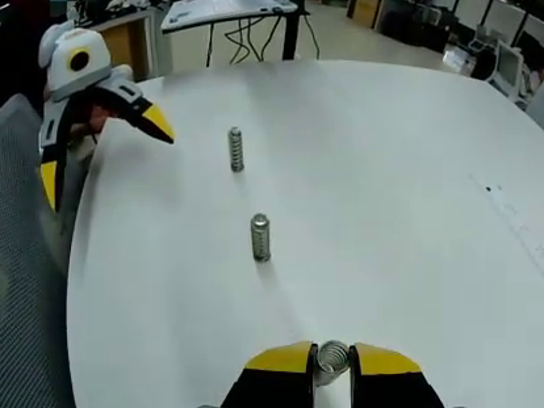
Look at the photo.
Query: which one closer to camera, point [142, 386] or point [530, 299]?
Result: Point [142, 386]
Query: which one closer to camera, point [281, 377] or point [214, 164]?
Result: Point [281, 377]
Query: which one closer to camera, point [447, 205] or point [510, 364]?
Result: Point [510, 364]
Query: How distant is point [270, 206] from point [447, 205]?
Result: Around 0.231 meters
Query: Point [281, 377] to point [214, 164], how far?
Result: Around 0.303 meters
Query: Along the viewing direction, how far away is point [270, 206]?
Result: Around 0.305 meters
Query: Estimate, in the real 3D scene, the distance from point [510, 364] to point [142, 386].
Result: Around 0.353 meters
